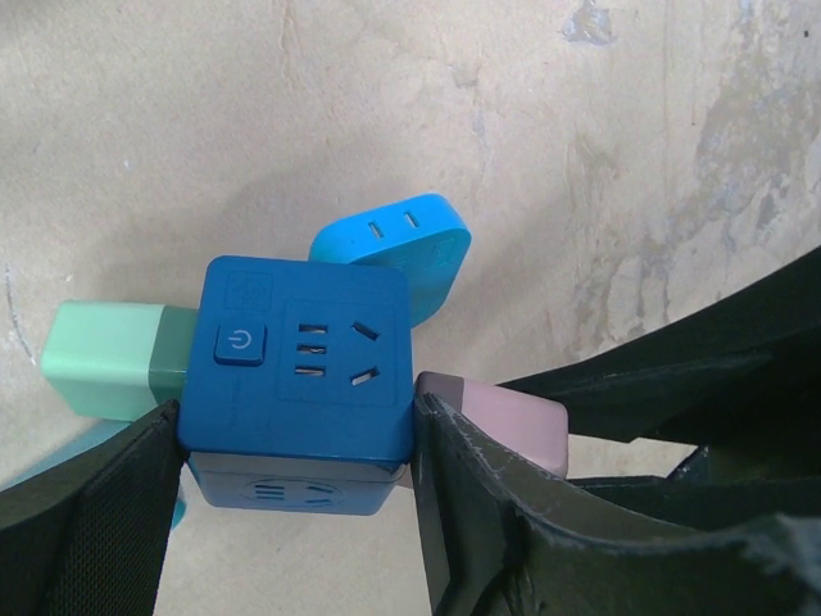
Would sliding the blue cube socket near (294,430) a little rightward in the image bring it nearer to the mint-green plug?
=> No
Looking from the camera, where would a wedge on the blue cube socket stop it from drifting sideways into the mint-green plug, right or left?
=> Left
